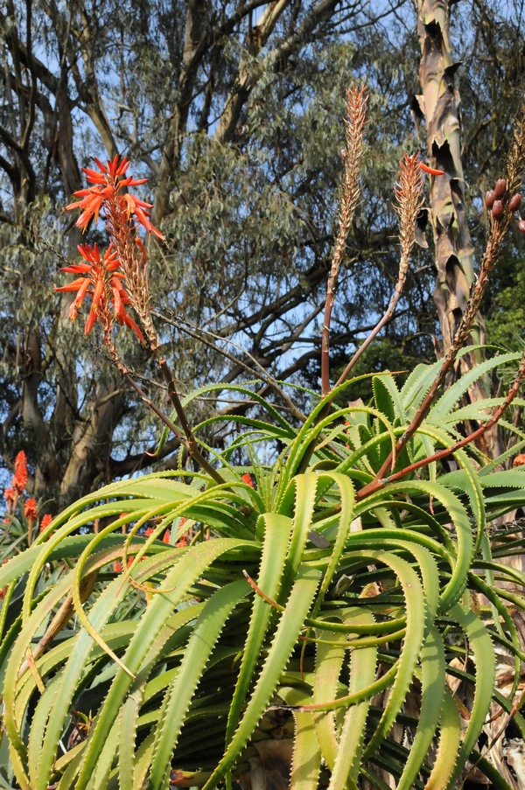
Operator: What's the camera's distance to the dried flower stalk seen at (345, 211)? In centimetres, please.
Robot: About 151 cm
